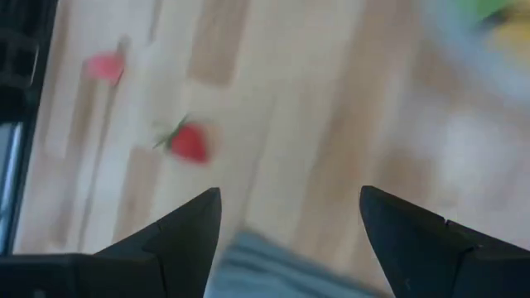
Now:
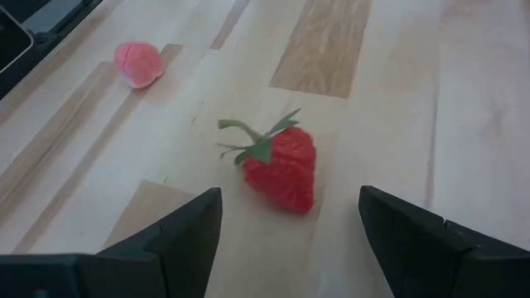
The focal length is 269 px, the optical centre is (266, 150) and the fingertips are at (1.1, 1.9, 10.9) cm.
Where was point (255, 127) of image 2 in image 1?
[175, 114]
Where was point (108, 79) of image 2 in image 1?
[93, 80]
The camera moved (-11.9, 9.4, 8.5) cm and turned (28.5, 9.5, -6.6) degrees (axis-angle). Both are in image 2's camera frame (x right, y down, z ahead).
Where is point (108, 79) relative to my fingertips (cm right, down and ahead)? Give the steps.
Match in image 1: (93, 80)
Lens distortion: small
Corrected for the turn = (93, 80) rotated by (-28.5, -9.5, 6.6) degrees = (30, 192)
Parallax in y = 192 - 79 = 113 px
Pixels from centre = 192 - 150 = 42 px
Depth = (focal length * move down - pixels from centre * move ahead) / parallax = (269 * 9.4 - 42 * 8.5) / 113 = (2528.6 - 357) / 113 = 2171.6 / 113 = 19.2 cm
Right of the camera = (x - centre x) * depth / focal length = (108 - 266) * 19.2 / 269 = -11.3 cm
Down from the camera = (y - centre y) * depth / focal length = (79 - 150) * 19.2 / 269 = -5.1 cm
Offset = (right, down, depth) - fingertips = (-11.3, -5.1, 19.2) - (1.1, 1.9, 10.9) = (-12.4, -7.0, 8.3) cm
Is that point where the fingertips would close? no
